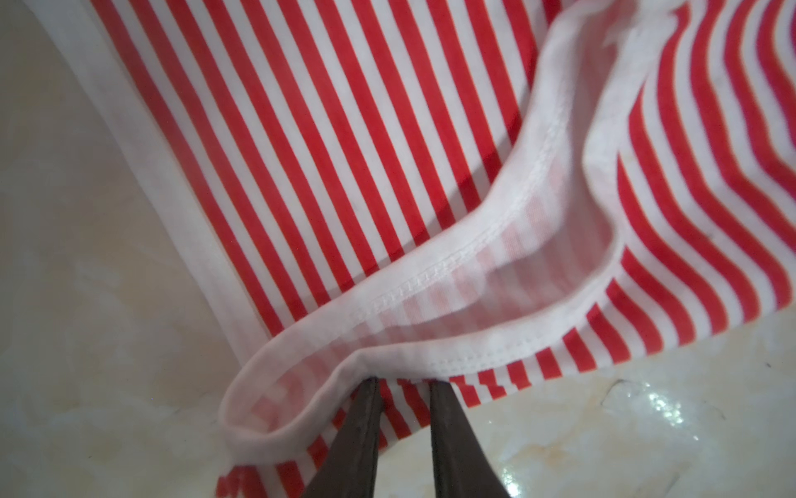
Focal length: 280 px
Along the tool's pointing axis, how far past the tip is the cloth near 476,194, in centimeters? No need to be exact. 2 centimeters
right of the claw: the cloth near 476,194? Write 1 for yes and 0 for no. 1
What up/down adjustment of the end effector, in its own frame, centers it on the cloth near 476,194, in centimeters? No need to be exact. 6 centimeters up
